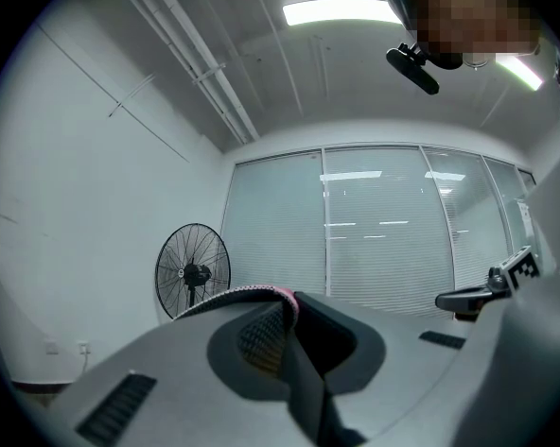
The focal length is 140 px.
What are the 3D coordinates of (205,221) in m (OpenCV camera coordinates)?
(-0.794, -0.022, 1.445)

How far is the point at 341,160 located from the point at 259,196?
33.55 inches

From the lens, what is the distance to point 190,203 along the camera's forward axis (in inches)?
50.39

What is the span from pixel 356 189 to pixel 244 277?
1211 millimetres

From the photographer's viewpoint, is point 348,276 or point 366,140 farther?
point 366,140

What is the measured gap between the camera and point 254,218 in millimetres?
1312

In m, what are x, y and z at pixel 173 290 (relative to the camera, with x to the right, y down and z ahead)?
(-0.724, 0.448, 0.793)

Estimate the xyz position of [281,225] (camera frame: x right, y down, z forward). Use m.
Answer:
(0.012, 0.016, 1.212)

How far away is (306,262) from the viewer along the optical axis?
105.8 centimetres

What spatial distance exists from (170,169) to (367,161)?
1780 mm

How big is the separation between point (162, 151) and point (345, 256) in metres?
1.74

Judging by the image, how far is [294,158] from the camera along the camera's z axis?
4.559ft

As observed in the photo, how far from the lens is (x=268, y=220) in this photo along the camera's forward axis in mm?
1262

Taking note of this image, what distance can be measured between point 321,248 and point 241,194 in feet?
3.12

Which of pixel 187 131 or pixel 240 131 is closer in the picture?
pixel 187 131

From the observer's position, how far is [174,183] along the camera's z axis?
1.11 meters

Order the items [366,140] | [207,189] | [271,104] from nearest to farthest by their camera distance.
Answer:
[366,140]
[207,189]
[271,104]

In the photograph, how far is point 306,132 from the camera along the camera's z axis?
4.695ft

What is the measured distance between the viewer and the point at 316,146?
52.06 inches

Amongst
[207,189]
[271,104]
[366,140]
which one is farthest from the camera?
[271,104]

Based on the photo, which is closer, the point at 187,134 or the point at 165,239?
the point at 165,239

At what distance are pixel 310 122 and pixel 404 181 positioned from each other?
3.965 feet

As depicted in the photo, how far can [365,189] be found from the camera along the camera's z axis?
106.8 centimetres
